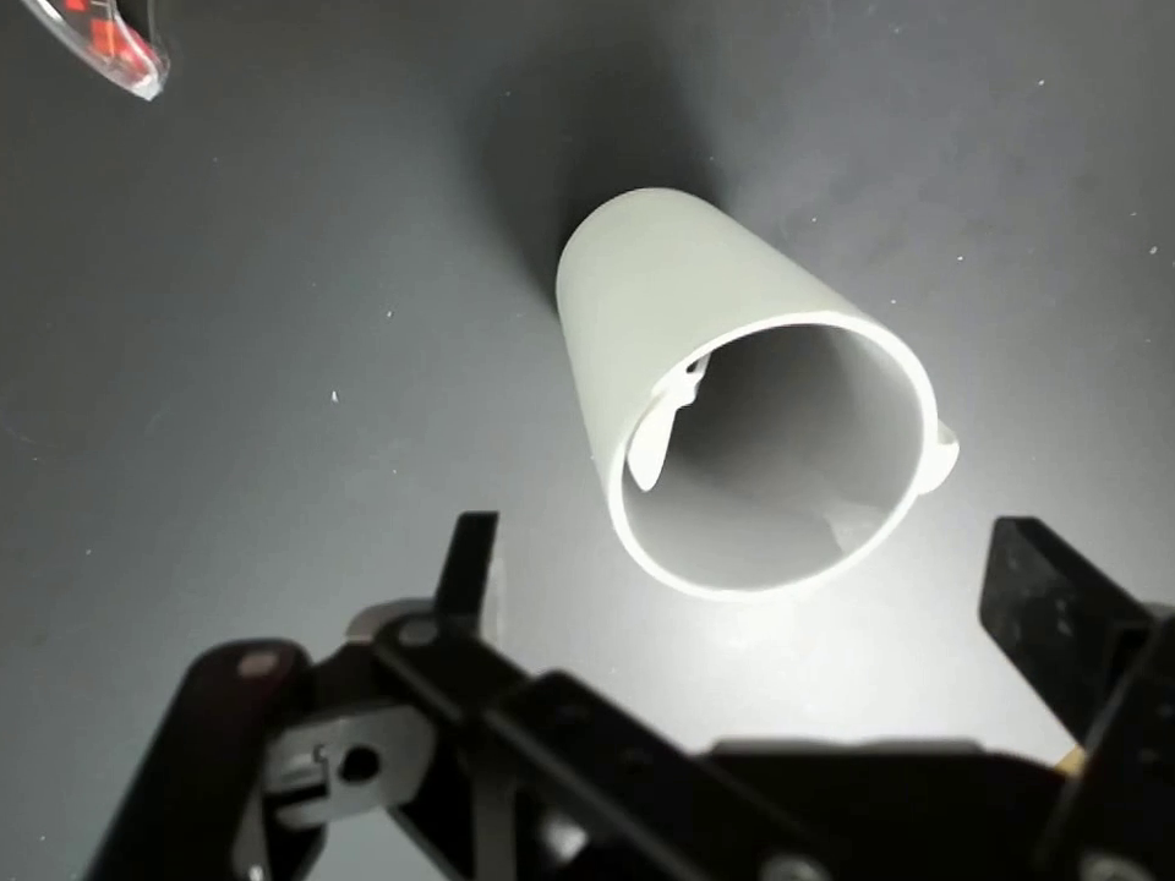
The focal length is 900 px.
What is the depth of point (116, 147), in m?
0.274
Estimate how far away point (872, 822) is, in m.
0.086
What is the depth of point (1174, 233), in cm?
35.6
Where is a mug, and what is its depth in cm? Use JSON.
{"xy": [774, 442], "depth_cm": 28.3}
